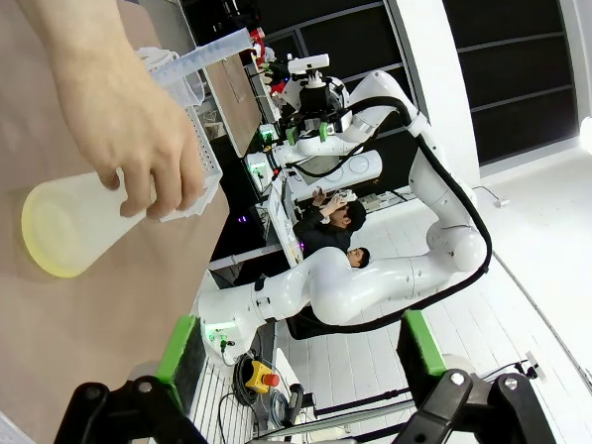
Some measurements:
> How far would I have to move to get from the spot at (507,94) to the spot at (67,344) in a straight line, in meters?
5.28 m
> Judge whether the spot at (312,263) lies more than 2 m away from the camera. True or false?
false
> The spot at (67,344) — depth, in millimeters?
298 mm
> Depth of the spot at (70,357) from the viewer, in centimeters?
30 cm
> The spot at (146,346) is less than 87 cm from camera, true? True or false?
true
